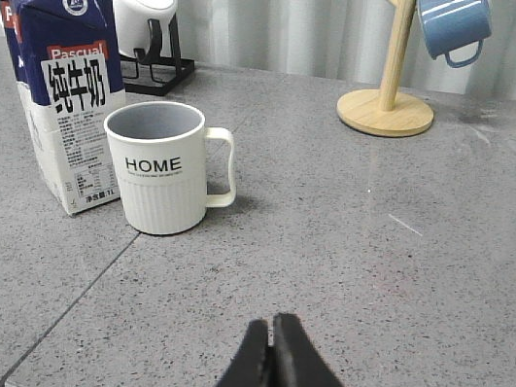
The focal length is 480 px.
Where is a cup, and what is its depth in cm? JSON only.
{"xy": [163, 165], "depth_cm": 38.7}
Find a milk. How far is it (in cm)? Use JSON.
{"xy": [62, 101], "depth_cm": 39.3}
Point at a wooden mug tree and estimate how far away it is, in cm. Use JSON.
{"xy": [387, 97], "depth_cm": 62.7}
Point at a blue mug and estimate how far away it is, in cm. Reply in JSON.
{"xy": [455, 27], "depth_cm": 53.5}
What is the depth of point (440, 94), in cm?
71.8
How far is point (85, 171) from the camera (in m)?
0.438
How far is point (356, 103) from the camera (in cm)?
65.3
